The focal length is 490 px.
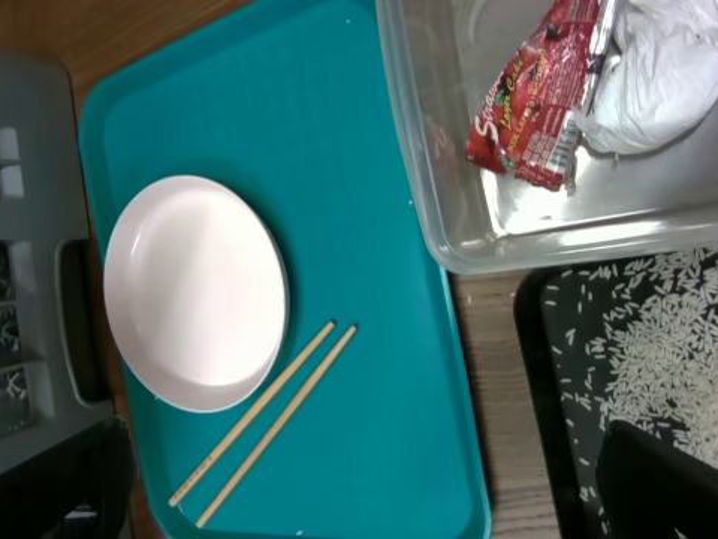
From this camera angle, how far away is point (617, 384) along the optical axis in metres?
0.277

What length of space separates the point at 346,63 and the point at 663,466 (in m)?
0.319

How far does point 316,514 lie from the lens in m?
0.375

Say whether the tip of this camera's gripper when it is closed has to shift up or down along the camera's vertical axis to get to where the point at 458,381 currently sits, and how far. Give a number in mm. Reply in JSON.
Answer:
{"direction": "down", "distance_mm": 38}

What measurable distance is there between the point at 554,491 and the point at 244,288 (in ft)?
0.849

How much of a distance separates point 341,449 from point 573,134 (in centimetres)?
26.4

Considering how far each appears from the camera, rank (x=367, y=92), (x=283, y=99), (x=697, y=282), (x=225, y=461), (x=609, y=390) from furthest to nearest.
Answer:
(x=225, y=461) → (x=283, y=99) → (x=367, y=92) → (x=609, y=390) → (x=697, y=282)

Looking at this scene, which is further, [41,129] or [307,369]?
[41,129]

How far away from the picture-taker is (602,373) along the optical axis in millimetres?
281

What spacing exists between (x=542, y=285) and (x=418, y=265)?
0.080 m

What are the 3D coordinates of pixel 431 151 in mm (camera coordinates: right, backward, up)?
(33, -223, 54)

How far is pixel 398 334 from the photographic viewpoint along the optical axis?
33.5cm

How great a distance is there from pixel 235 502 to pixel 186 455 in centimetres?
6.1

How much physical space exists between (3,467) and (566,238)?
44.1cm

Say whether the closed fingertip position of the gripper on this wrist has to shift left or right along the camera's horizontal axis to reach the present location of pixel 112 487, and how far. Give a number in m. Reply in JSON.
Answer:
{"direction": "left", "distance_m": 0.046}

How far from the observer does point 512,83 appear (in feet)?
0.870

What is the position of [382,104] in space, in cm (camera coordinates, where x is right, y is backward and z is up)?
(1.6, -32.8, 11.2)

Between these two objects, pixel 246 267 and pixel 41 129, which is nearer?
pixel 246 267

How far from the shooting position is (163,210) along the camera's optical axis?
0.411 m

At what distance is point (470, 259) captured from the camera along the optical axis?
0.209m

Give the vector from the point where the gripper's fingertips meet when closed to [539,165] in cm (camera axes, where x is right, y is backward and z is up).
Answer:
(10.0, -17.5, 9.3)

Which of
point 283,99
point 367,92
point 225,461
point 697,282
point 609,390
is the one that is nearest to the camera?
point 697,282

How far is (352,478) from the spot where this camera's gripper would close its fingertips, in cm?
29.0

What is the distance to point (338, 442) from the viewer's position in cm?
36.1

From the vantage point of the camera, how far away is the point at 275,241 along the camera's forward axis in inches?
14.64

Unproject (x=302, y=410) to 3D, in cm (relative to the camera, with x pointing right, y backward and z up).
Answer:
(-4.3, -37.3, -10.8)

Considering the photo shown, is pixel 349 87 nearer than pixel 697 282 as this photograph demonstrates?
No
